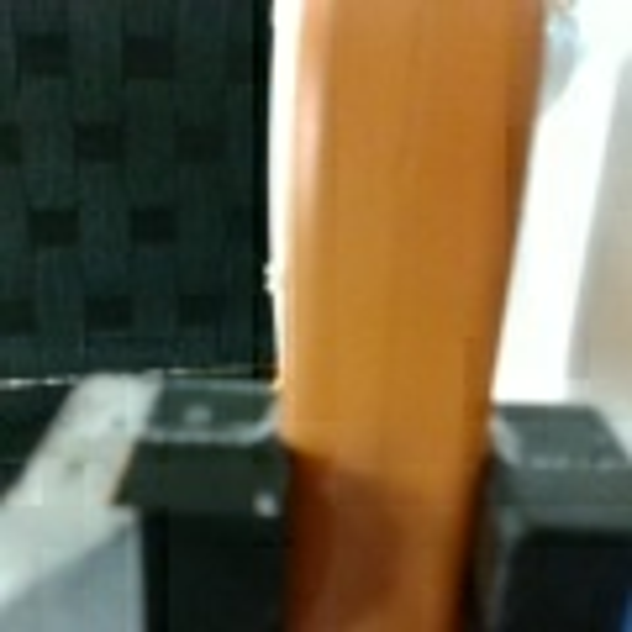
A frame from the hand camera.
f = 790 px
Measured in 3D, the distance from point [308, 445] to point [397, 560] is twelve millimetres.
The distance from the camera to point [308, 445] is sixty millimetres.
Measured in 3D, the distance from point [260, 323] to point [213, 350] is forty-six millimetres.
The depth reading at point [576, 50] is one hundred twenty-two millimetres.
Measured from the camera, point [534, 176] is one hundred thirty millimetres away.
